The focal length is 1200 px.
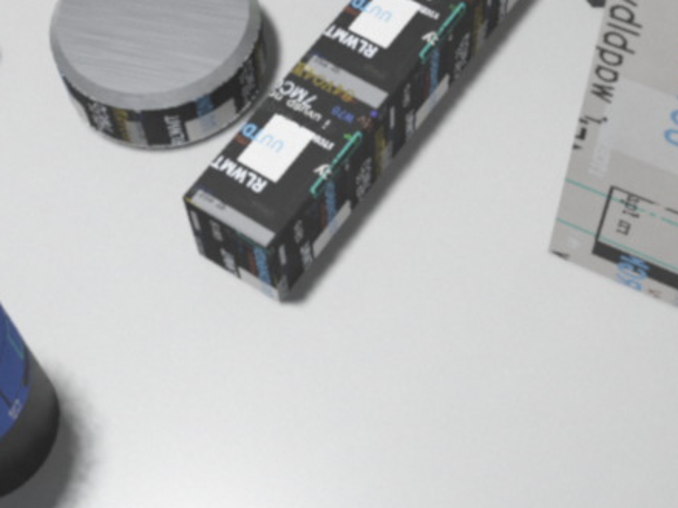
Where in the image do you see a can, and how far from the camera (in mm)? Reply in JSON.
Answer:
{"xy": [159, 44], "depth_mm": 468}

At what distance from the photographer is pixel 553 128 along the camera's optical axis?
0.483 m

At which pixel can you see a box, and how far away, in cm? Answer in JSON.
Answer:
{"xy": [362, 88], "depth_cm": 44.2}

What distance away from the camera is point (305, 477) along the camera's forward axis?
41.8cm

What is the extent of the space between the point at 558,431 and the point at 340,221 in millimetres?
114

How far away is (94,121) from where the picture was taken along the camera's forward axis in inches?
18.86

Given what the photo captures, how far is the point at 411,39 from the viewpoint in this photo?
452 mm

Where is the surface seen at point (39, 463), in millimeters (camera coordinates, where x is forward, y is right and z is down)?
(420, -105, 74)

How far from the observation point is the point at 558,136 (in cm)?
48.1

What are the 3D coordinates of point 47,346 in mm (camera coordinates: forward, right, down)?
(446, -109, 35)

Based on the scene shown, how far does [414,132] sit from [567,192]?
3.49 inches

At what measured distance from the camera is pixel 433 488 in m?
0.414

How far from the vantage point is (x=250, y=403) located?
0.432 metres

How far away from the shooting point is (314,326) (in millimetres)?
445
